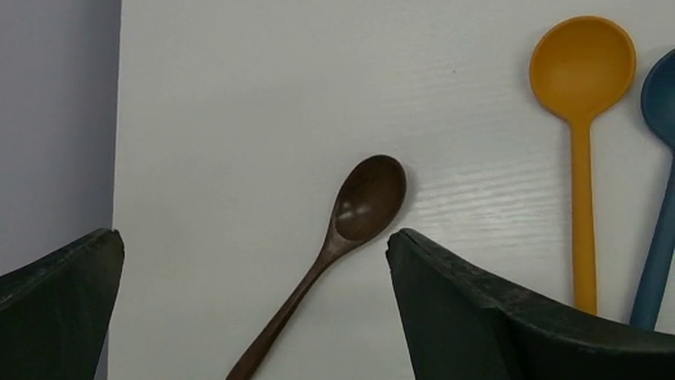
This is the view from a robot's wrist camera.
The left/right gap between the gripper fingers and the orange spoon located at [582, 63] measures 14.7 centimetres to the right.
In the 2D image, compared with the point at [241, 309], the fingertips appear higher.
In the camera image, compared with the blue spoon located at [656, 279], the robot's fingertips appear higher.
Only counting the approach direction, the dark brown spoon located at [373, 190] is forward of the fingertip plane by 7.3 centimetres.
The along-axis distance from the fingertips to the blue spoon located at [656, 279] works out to 1.3 centimetres.
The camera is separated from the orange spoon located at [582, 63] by 22.4 centimetres.
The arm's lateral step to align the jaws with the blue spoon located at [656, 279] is 16.4 centimetres to the right.
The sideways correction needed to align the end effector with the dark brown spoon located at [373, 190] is 5.8 centimetres to the right.
